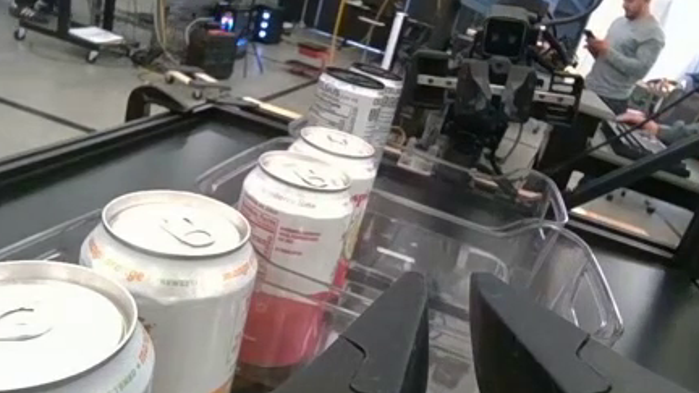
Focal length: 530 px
range to the point at <16, 91> = 2908 mm
dist the point at <29, 128> to the point at <288, 194> = 2734 mm
distant one of the point at <288, 194>, the point at <38, 125> = the point at <38, 125>
estimated depth of the point at <434, 264> = 497 mm
camera depth of the point at <502, 71> = 528 mm
